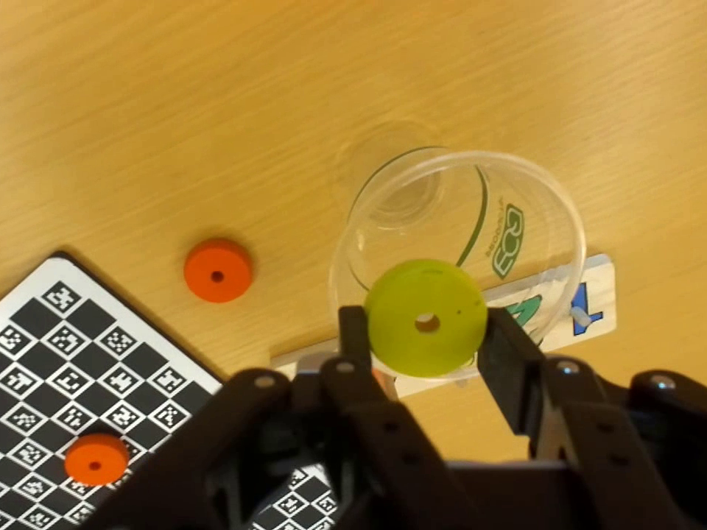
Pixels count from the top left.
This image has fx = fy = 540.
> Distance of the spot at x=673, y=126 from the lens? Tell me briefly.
I'd say 11.8 inches.
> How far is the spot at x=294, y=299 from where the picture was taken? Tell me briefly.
Its depth is about 12.6 inches.
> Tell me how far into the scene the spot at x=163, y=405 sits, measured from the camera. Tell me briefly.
It's about 13.2 inches away.
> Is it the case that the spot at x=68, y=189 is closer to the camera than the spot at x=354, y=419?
No
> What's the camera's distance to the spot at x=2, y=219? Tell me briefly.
The spot at x=2, y=219 sits about 10.6 inches away.
